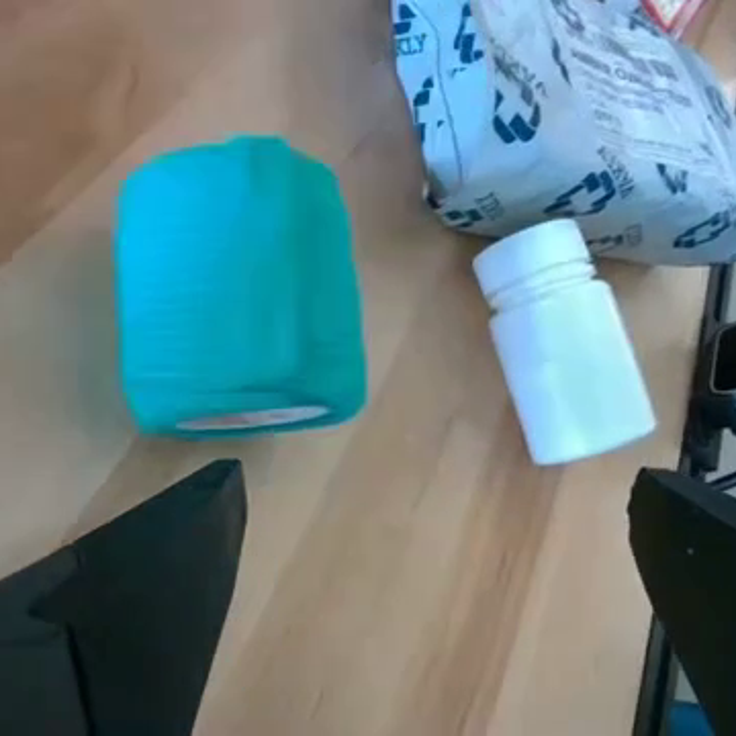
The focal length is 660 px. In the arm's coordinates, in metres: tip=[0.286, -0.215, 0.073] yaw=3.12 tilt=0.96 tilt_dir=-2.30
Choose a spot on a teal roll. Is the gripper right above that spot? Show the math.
Teal roll: pixel (234, 252)
Going straight down, the gripper lands at: (230, 520)
Gap right in the image ~ -0.026 m
Gap up in the image ~ 0.045 m
Image right, in the arm's axes = (cos(yaw), sin(yaw)) = (cos(3.12), sin(3.12)) = (-1.000, 0.022)
Image up, in the arm's axes = (-sin(yaw), cos(yaw)) = (-0.022, -1.000)
Move = gap right * image right + gap up * image up = -0.026 * (-1.000, 0.022) + 0.045 * (-0.022, -1.000) = (0.025, -0.046) m
Goal = tip + move = (0.286, -0.215) + (0.025, -0.046) = (0.311, -0.261) m
Distance to move = sqrt(0.025**2 + (-0.046)**2) = 0.052 m
Lined up (within 0.02 m)? 0.052 >= 0.02, so no
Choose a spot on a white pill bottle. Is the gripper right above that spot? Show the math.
White pill bottle: pixel (569, 364)
Going straight down, the gripper lands at: (230, 520)
Gap right in the image ~ 0.091 m
Gap up in the image ~ 0.051 m
Image right, in the arm's axes = (cos(yaw), sin(yaw)) = (cos(3.12), sin(3.12)) = (-1.000, 0.022)
Image up, in the arm's axes = (-sin(yaw), cos(yaw)) = (-0.022, -1.000)
Move = gap right * image right + gap up * image up = 0.091 * (-1.000, 0.022) + 0.051 * (-0.022, -1.000) = (-0.092, -0.049) m
Goal = tip + move = (0.286, -0.215) + (-0.092, -0.049) = (0.194, -0.264) m
Distance to move = sqrt((-0.092)**2 + (-0.049)**2) = 0.104 m
Lined up (within 0.02 m)? 0.104 >= 0.02, so no
